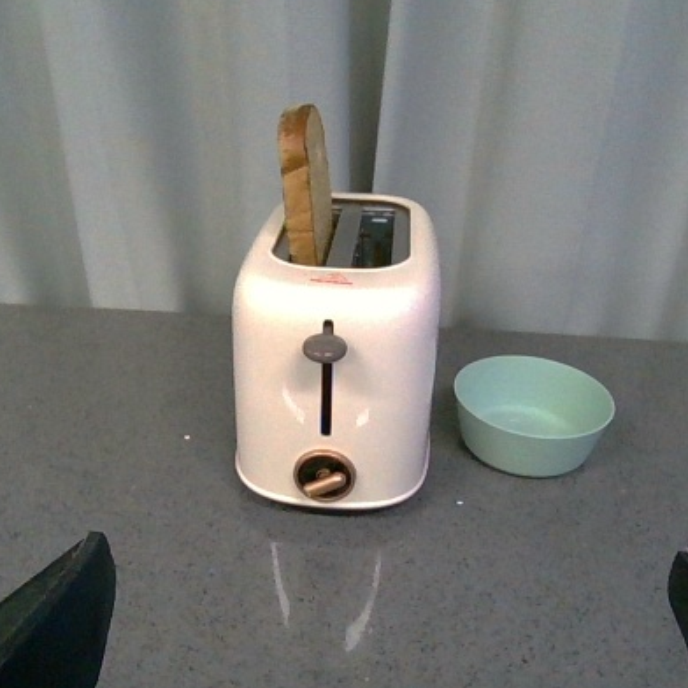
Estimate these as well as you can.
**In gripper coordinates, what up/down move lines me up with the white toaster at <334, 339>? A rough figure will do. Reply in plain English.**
The up/down move of the end effector in its own frame that lines it up with the white toaster at <334, 339> is 3in down.

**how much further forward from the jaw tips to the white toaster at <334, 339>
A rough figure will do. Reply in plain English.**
Depth-wise, along the approach, the white toaster at <334, 339> lies in front of the fingers by 11in.

